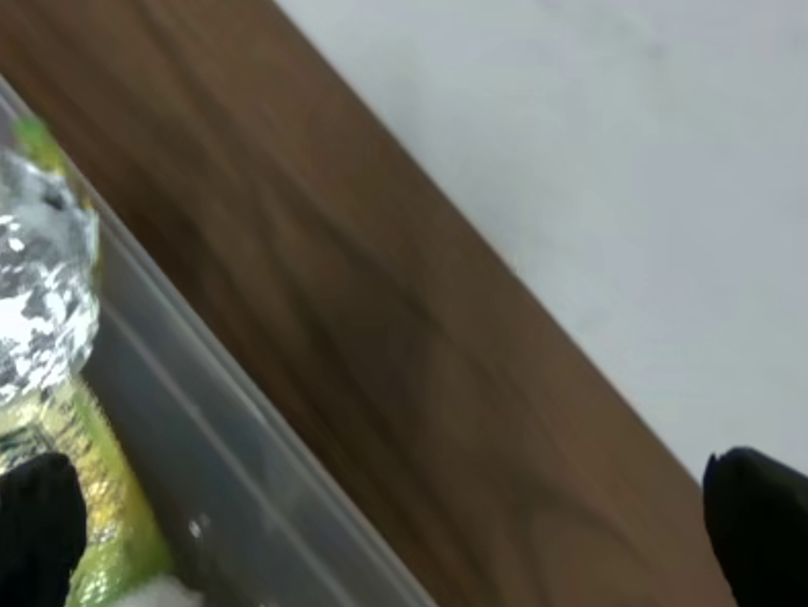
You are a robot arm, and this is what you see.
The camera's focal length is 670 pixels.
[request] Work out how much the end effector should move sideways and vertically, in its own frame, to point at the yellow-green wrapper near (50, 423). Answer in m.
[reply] 0.096 to the left; 0.054 down
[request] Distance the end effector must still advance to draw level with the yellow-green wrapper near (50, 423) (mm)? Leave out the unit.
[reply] 76
